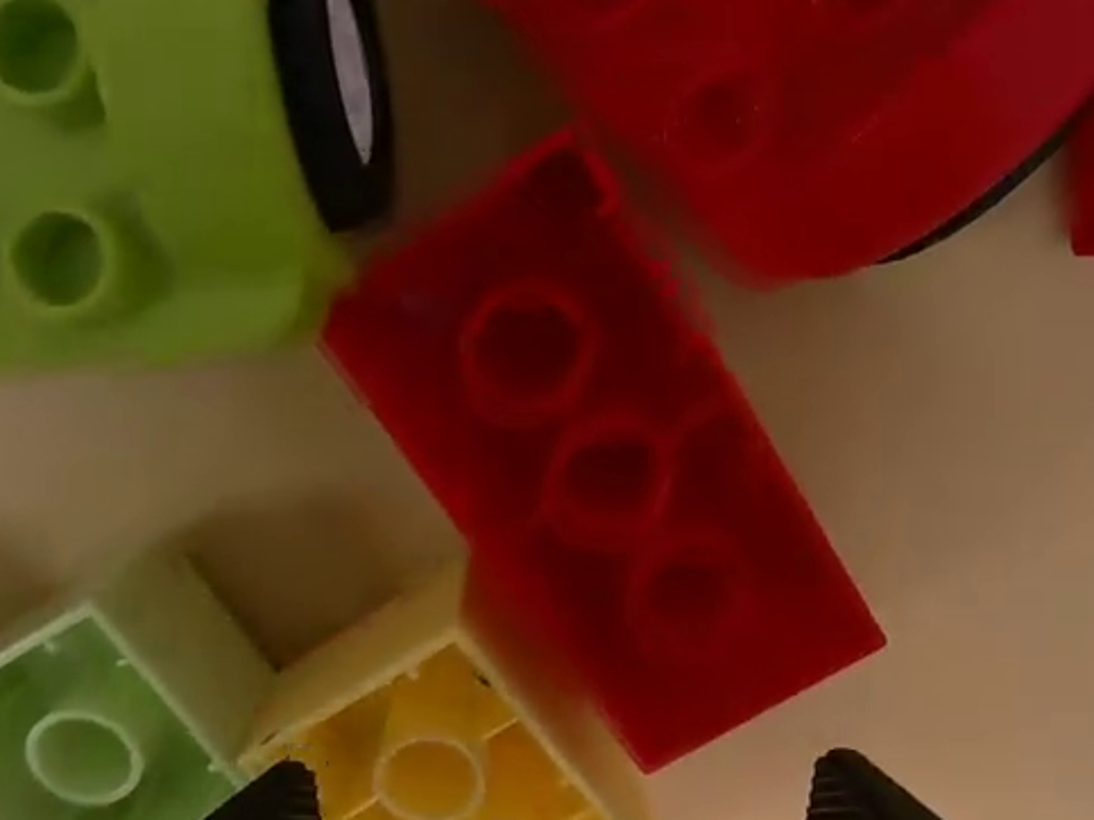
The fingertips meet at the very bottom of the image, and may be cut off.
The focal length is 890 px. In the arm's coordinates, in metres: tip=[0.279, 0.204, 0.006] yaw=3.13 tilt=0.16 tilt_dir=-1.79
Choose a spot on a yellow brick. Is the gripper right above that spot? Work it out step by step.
Yellow brick: at (472, 805)
Going straight down, the gripper lands at: (564, 748)
Offset right in the image ≈ -0.011 m
Offset up in the image ≈ -0.008 m
Image right, in the arm's axes = (cos(yaw), sin(yaw)) = (cos(3.13), sin(3.13)) = (-1.000, 0.012)
Image up, in the arm's axes = (-sin(yaw), cos(yaw)) = (-0.012, -1.000)
Move = offset right × image right + offset up × image up = -0.011 × (-1.000, 0.012) + (-0.008) × (-0.012, -1.000) = (0.011, 0.008) m
Target = tip + move = (0.279, 0.204) + (0.011, 0.008) = (0.290, 0.212) m
Distance to move = √(0.011² + 0.008²) = 0.014 m
Lined up (within 0.02 m)? 0.014 < 0.02, so yes
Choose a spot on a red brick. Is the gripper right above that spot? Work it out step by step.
Red brick: at (601, 467)
Going straight down, the gripper lands at: (564, 748)
Offset right in the image ≈ 0.005 m
Offset up in the image ≈ 0.035 m
Image right, in the arm's axes = (cos(yaw), sin(yaw)) = (cos(3.13), sin(3.13)) = (-1.000, 0.012)
Image up, in the arm's axes = (-sin(yaw), cos(yaw)) = (-0.012, -1.000)
Move = offset right × image right + offset up × image up = 0.005 × (-1.000, 0.012) + 0.035 × (-0.012, -1.000) = (-0.005, -0.035) m
Target = tip + move = (0.279, 0.204) + (-0.005, -0.035) = (0.274, 0.169) m
Distance to move = √((-0.005)² + (-0.035)²) = 0.035 m
Lined up (within 0.02 m)? 0.035 ≥ 0.02, so no
